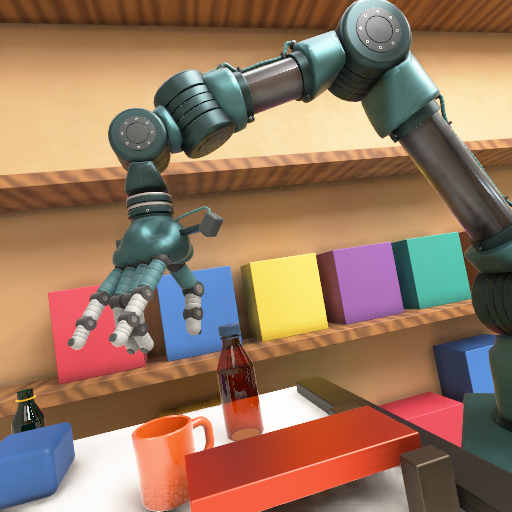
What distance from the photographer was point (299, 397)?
66.7cm

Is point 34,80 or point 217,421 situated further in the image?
point 34,80

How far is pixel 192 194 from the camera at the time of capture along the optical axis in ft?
3.372

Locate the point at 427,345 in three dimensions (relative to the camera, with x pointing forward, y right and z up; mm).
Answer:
(1154, 538, -281)

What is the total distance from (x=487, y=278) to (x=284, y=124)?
0.744 metres

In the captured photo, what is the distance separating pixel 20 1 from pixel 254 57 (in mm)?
613

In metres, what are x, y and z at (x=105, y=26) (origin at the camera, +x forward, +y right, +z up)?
(1.021, -0.418, 0.637)

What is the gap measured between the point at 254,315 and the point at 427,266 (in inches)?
20.29

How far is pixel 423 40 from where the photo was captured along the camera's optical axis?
1284 millimetres

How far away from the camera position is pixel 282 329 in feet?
3.029

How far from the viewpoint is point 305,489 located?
1.015ft

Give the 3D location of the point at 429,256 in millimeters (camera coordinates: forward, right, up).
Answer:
(1051, 496, -1)

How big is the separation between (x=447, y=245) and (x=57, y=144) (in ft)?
3.641

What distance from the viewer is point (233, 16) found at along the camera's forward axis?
3.510 feet

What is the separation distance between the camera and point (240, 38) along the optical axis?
3.662 ft

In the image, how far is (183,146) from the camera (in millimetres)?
493

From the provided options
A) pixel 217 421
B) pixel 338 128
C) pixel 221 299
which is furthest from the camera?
pixel 338 128

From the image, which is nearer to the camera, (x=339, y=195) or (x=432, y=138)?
(x=432, y=138)

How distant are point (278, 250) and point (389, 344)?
449 mm

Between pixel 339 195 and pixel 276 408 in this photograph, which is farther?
pixel 339 195

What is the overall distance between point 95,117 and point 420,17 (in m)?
1.080

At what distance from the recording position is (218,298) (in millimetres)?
893

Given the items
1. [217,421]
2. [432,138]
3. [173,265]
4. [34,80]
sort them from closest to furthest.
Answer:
1. [173,265]
2. [432,138]
3. [217,421]
4. [34,80]
